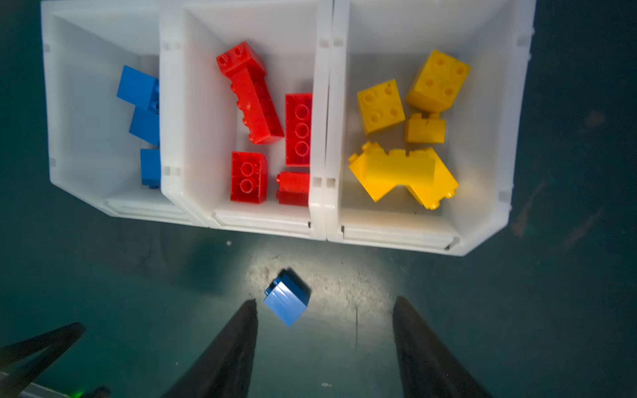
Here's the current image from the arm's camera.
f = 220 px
If the small yellow brick at (x=423, y=130) rolls and bumps the red oblong lego at (x=297, y=101), does the red oblong lego at (x=297, y=101) get pushed left or right as the camera sees it? Answer: Left
If this photo were turned upside down, would the red oblong lego at (x=297, y=101) show up to the left or right of the small yellow brick at (x=423, y=130)? Answer: Right
